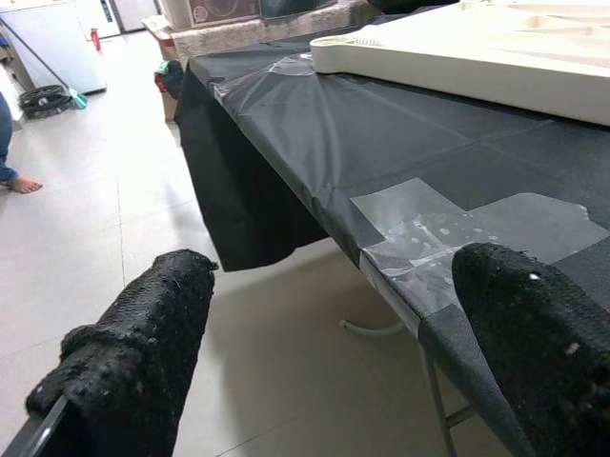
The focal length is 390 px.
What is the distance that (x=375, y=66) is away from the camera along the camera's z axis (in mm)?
464

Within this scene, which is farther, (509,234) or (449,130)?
(449,130)

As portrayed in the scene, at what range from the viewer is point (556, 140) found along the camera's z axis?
0.956ft

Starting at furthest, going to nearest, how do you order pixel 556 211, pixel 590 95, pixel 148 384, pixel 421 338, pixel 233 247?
1. pixel 233 247
2. pixel 590 95
3. pixel 556 211
4. pixel 421 338
5. pixel 148 384

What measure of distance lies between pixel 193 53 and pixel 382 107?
0.761 m

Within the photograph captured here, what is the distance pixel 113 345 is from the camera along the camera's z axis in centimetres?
6.2

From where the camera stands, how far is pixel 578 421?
61mm

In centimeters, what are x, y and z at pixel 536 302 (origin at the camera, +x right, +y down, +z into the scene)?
(4.2, 1.4, 7.1)

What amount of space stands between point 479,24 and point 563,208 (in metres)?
0.447

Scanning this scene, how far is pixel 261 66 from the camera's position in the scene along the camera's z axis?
0.575 m

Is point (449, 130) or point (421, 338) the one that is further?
point (449, 130)

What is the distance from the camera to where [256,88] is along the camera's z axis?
0.489m

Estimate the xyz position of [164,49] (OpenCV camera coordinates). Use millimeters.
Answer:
(-370, -461, 977)

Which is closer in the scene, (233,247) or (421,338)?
(421,338)

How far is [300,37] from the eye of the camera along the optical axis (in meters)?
0.725

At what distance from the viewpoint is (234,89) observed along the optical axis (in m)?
0.495

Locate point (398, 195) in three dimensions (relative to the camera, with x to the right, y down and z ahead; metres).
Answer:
(0.059, -0.022, 0.255)

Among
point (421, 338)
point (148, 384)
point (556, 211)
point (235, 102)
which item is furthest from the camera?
point (235, 102)

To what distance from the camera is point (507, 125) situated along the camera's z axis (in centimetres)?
32.4

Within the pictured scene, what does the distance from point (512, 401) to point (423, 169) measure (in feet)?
0.723

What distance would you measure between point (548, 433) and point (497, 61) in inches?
14.34

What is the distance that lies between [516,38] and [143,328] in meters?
0.509
